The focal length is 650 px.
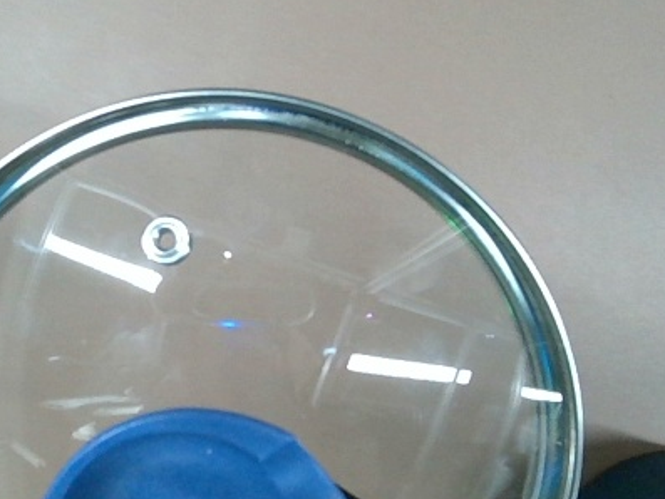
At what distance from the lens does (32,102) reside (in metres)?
0.403

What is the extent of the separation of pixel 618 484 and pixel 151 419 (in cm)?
40.5

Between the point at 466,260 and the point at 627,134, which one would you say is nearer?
the point at 466,260

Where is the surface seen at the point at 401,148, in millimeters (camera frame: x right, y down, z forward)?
(16, -24, 159)

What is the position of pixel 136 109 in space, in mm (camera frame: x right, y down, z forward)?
(-46, -33, 147)

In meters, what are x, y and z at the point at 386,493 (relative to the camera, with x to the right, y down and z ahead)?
(0.028, 0.132, 0.356)

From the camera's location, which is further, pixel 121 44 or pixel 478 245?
pixel 121 44

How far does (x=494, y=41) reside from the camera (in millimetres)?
423

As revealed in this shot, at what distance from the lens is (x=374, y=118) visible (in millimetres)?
421

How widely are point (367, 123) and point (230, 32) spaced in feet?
0.933

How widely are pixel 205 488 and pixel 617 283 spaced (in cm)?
39.6

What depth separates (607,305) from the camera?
1.453ft

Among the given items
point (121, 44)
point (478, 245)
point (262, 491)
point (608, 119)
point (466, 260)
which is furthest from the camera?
point (608, 119)

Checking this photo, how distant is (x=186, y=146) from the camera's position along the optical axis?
1.193 ft

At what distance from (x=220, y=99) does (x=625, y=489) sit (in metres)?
0.387

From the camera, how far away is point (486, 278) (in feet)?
0.538

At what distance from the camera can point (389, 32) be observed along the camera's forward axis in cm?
41.7

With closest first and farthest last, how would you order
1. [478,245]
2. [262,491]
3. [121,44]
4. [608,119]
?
[262,491]
[478,245]
[121,44]
[608,119]

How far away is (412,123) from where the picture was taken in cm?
42.3

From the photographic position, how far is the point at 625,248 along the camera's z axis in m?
0.440

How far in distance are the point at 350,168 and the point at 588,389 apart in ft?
0.719

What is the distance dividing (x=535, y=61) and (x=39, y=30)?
31.7cm

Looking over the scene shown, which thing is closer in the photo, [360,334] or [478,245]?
[478,245]
